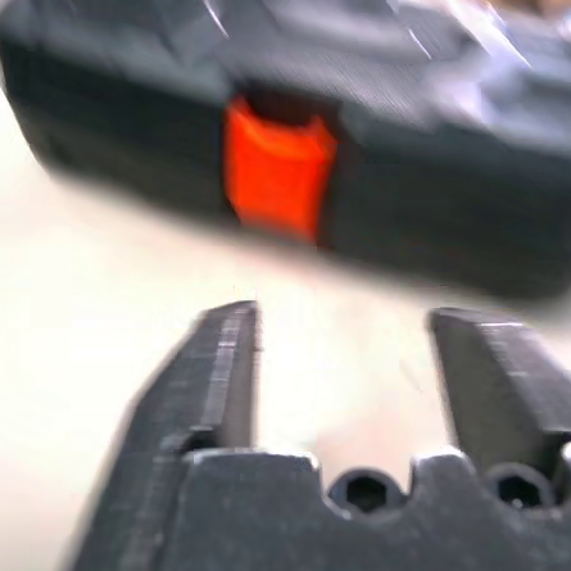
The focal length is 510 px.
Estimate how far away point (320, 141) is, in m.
0.146
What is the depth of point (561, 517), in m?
0.051
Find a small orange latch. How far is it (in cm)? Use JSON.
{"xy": [279, 163], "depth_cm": 14.8}
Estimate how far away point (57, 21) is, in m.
0.161
